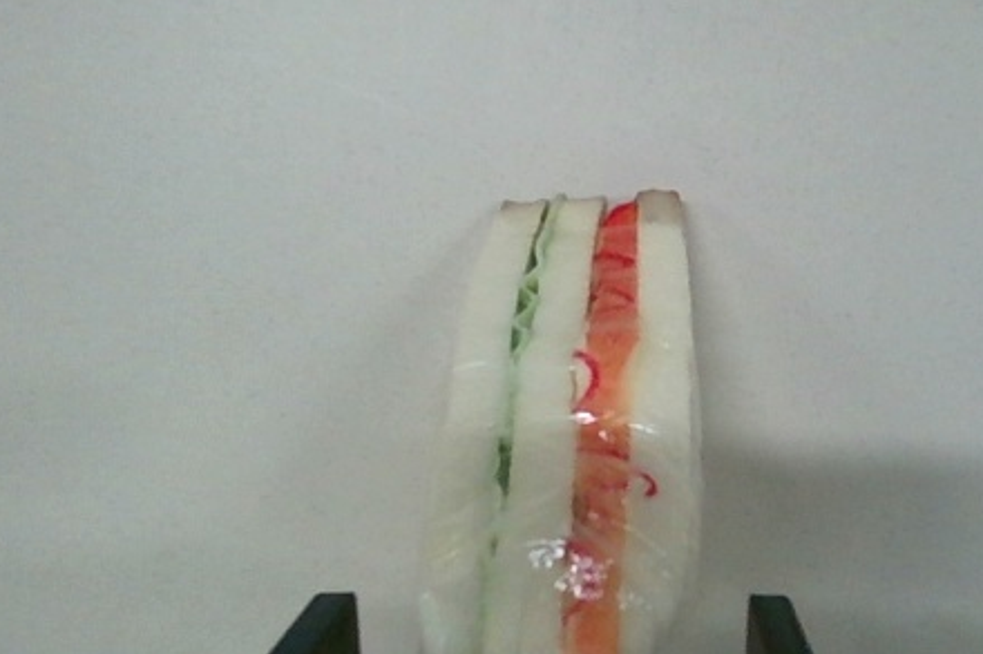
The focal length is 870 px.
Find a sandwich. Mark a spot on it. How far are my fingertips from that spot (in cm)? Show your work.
Where the fingertips would meet: at (558, 623), depth: about 16.3 cm
Sandwich: at (561, 539), depth: about 15.0 cm
Ahead = object depth - fingertip depth = 15.0 - 16.3 = -1.3 cm
Right of the fingertips: about 0.2 cm
Down from the fingertips: about -1.9 cm
Distance = sqrt(ahead^2 + right^2 + down^2) = sqrt((-1.3)^2 + 0.2^2 + (-1.9)^2) = 2.3 cm
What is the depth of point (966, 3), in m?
0.220
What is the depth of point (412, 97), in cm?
22.2
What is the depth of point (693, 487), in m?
0.159
